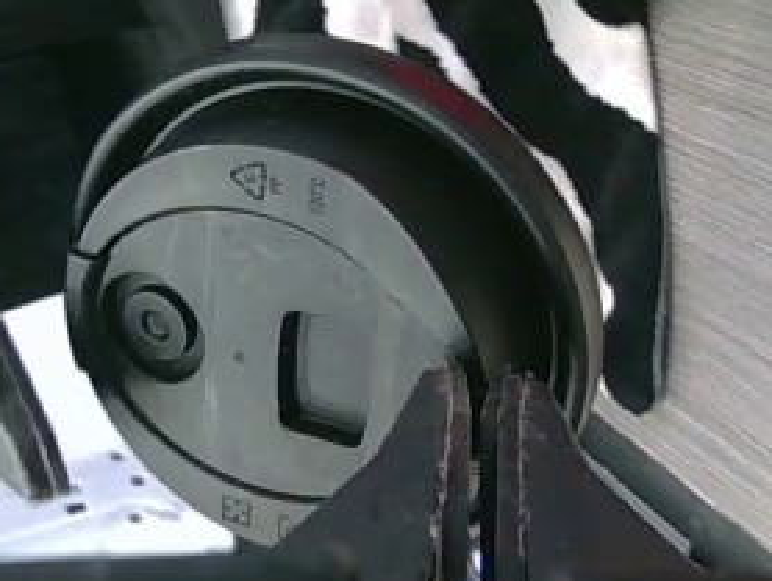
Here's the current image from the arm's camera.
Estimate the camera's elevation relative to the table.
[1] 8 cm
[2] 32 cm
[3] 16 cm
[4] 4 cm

[2] 32 cm

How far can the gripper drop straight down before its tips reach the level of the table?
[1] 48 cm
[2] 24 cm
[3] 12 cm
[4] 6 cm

[2] 24 cm

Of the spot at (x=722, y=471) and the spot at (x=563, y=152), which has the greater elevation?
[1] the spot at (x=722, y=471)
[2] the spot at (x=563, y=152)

[2] the spot at (x=563, y=152)

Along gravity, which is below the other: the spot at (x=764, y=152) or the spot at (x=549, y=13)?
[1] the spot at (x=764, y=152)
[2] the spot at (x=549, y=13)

[1] the spot at (x=764, y=152)

